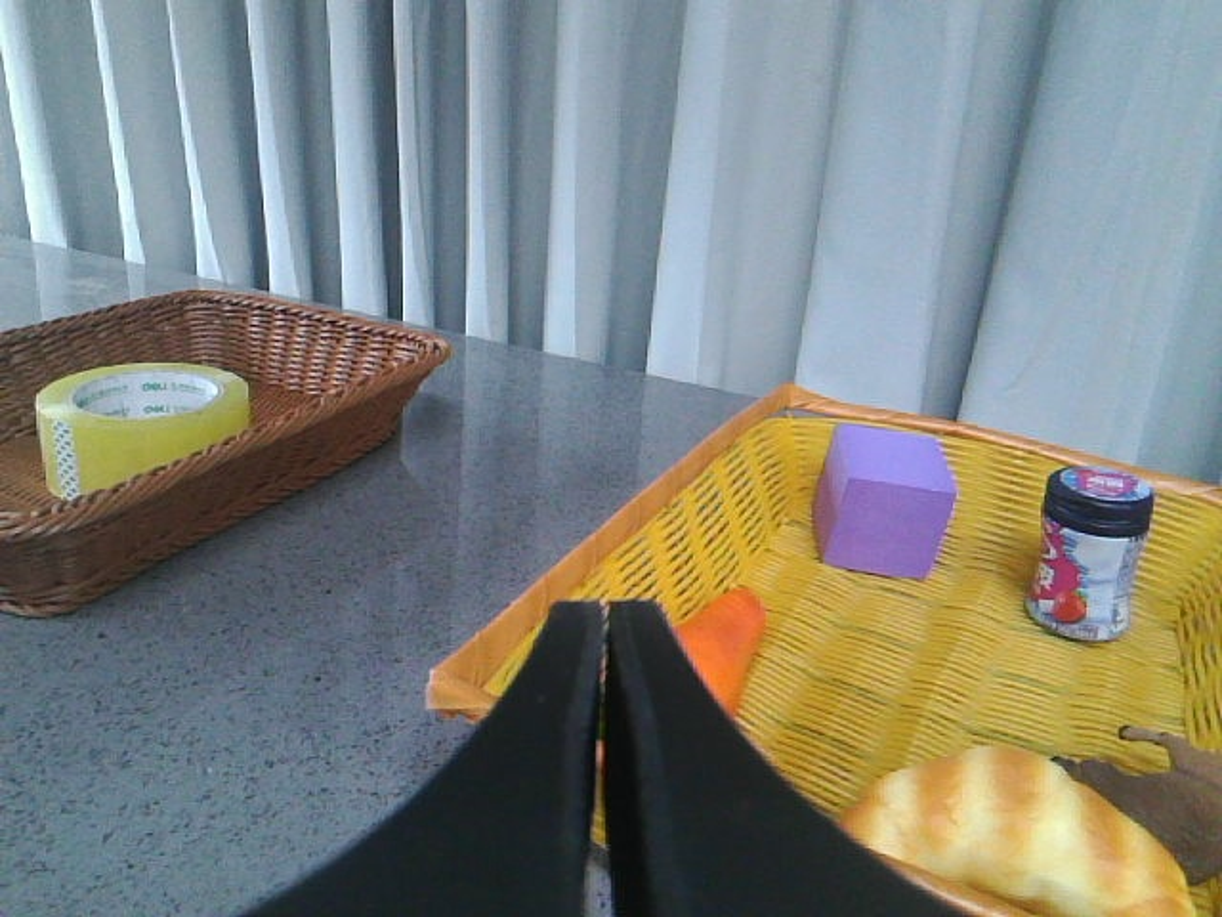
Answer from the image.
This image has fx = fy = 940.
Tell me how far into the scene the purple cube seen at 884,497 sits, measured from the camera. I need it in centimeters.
49.5 cm
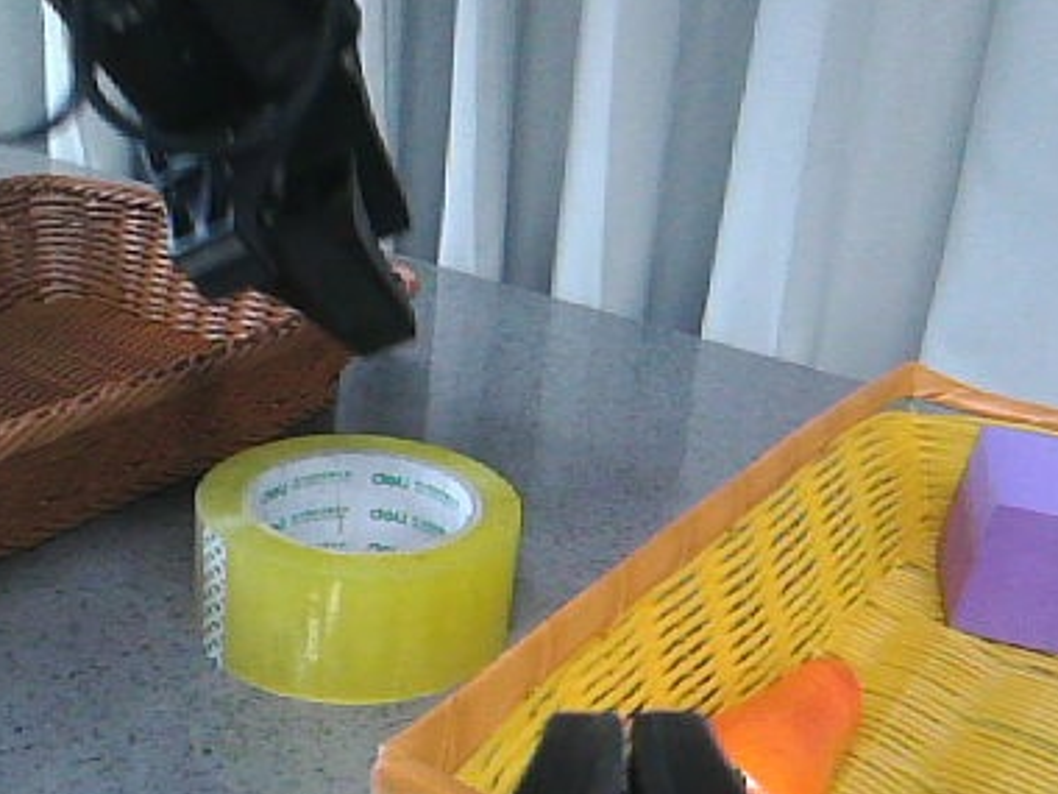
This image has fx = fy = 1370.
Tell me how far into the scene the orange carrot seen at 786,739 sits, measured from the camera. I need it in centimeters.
38.1 cm
